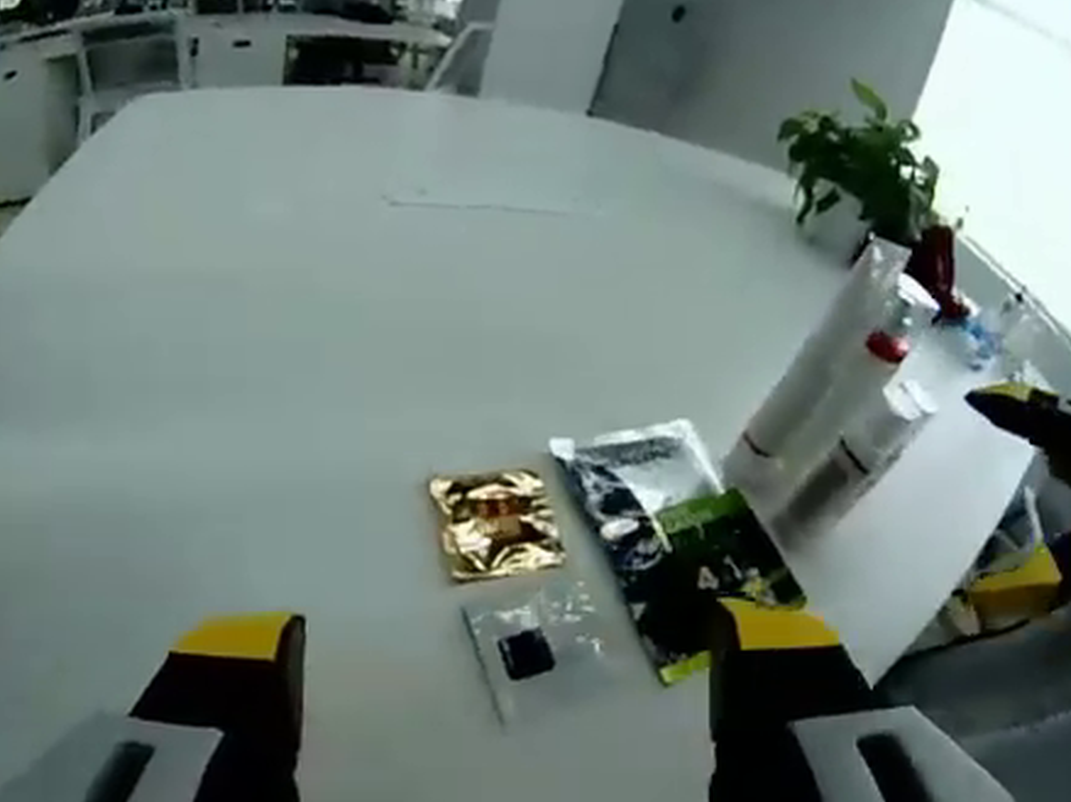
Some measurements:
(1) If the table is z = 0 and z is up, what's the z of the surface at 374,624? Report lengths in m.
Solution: 0.00
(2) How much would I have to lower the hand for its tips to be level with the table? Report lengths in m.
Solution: 0.11
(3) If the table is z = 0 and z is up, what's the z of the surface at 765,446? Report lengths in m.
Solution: 0.04
